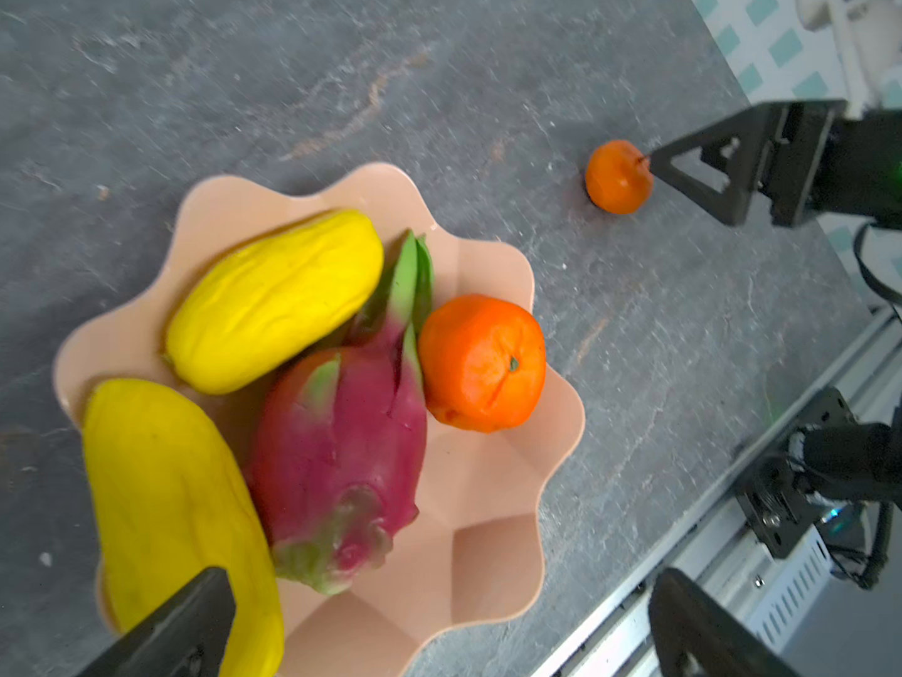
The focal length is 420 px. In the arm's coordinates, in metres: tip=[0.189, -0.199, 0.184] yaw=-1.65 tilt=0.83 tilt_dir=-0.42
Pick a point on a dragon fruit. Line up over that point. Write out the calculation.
Dragon fruit: pixel (340, 436)
Where the gripper would land: (358, 551)
Gap right in the picture ≈ -0.010 m
Gap up in the picture ≈ 0.043 m
Picture right, in the arm's axes = (cos(yaw), sin(yaw)) = (cos(-1.65), sin(-1.65)) = (-0.079, -0.997)
Picture up, in the arm's axes = (-sin(yaw), cos(yaw)) = (0.997, -0.079)
Move = gap right * picture right + gap up * picture up = -0.010 * (-0.079, -0.997) + 0.043 * (0.997, -0.079) = (0.044, 0.007) m
Target = tip + move = (0.189, -0.199) + (0.044, 0.007) = (0.233, -0.192) m
Distance to move = sqrt(0.044^2 + 0.007^2) = 0.045 m
Lined up before moving (within 0.02 m)? 0.045 >= 0.02, so no
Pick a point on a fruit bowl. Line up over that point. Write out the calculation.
Fruit bowl: pixel (461, 572)
Where the gripper would land: (358, 551)
Gap right in the picture ≈ 0.066 m
Gap up in the picture ≈ -0.017 m
Picture right, in the arm's axes = (cos(yaw), sin(yaw)) = (cos(-1.65), sin(-1.65)) = (-0.079, -0.997)
Picture up, in the arm's axes = (-sin(yaw), cos(yaw)) = (0.997, -0.079)
Move = gap right * picture right + gap up * picture up = 0.066 * (-0.079, -0.997) + (-0.017) * (0.997, -0.079) = (-0.022, -0.064) m
Target = tip + move = (0.189, -0.199) + (-0.022, -0.064) = (0.167, -0.263) m
Distance to move = sqrt((-0.022)^2 + (-0.064)^2) = 0.068 m
Lined up before moving (within 0.02 m)? 0.068 >= 0.02, so no
